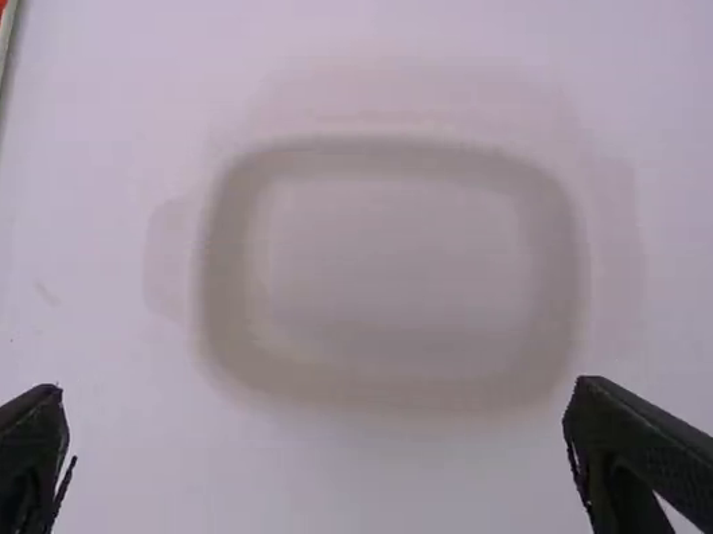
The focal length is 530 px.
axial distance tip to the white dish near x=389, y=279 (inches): 7
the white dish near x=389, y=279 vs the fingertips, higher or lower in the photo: higher
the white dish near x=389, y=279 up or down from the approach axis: down
